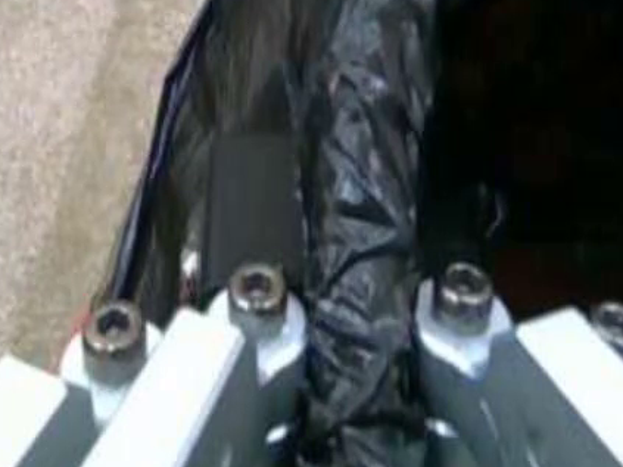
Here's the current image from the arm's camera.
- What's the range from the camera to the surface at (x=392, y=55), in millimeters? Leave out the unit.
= 131
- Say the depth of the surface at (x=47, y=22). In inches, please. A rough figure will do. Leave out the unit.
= 22
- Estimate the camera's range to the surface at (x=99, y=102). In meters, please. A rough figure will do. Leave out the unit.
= 0.52
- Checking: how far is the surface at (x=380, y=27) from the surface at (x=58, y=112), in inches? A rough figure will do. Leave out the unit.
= 17
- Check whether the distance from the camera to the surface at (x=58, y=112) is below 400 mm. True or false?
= false
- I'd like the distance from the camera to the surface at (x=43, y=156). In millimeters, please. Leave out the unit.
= 491
